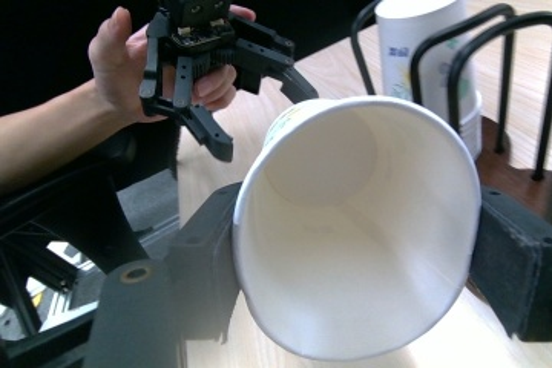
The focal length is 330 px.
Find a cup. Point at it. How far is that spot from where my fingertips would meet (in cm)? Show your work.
Where the fingertips would meet: at (350, 203), depth ≈ 11.2 cm
Cup: at (354, 223), depth ≈ 14.9 cm
Ahead = object depth - fingertip depth = 14.9 - 11.2 = 3.7 cm
Right of the fingertips ≈ 0.5 cm
Down from the fingertips ≈ 1.1 cm
Distance = √(ahead² + right² + down²) = √(3.7² + 0.5² + 1.1²) = 3.9 cm
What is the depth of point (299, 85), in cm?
26.9
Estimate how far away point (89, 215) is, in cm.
43.4
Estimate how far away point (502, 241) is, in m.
0.078
